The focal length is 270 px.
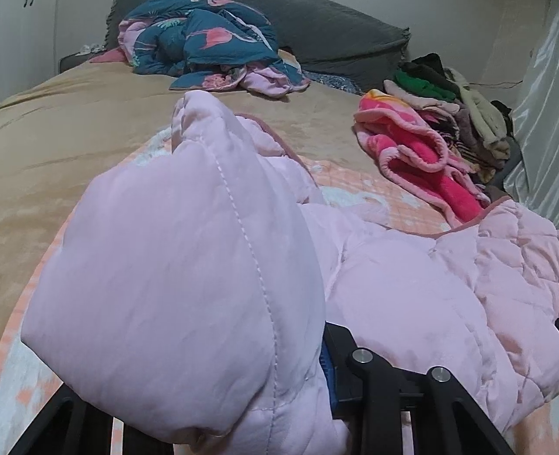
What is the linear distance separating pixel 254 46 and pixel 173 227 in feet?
3.520

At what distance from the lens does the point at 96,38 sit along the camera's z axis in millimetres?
1366

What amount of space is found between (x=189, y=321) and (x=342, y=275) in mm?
98

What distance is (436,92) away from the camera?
4.352 feet

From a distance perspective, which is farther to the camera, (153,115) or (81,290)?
(153,115)

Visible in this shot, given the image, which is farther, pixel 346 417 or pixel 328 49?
pixel 328 49

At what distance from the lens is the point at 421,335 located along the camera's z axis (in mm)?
113

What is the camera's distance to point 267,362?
0.204ft

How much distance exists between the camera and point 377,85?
165.4 centimetres

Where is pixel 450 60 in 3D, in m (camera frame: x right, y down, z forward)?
(1.430, -1.380, 1.547)

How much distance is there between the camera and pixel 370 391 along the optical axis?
0.202 feet

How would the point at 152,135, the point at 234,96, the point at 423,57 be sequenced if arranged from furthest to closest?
1. the point at 423,57
2. the point at 234,96
3. the point at 152,135

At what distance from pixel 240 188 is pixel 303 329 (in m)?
0.044

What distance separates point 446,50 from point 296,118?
184.9 centimetres

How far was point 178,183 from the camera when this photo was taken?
0.069 m

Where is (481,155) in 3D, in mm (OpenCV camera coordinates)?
(1333, -482, 1350)

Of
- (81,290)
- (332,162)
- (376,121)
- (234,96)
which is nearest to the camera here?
(81,290)

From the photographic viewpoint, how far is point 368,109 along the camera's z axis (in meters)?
0.750

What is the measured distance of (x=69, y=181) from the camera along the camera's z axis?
350 millimetres

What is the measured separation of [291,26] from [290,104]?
3.357 ft

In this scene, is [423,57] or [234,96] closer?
[234,96]

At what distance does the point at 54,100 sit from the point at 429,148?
1.224m

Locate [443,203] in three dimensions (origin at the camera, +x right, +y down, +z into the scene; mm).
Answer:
(422, -67, 596)
